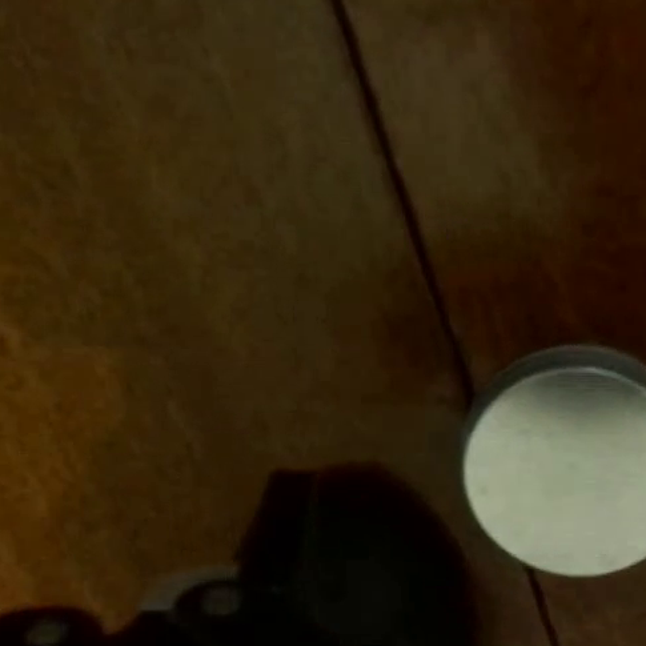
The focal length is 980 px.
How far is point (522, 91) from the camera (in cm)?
16.9
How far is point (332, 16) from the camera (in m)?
0.171
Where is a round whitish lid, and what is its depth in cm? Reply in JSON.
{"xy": [580, 441], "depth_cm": 17.6}
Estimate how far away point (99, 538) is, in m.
0.219
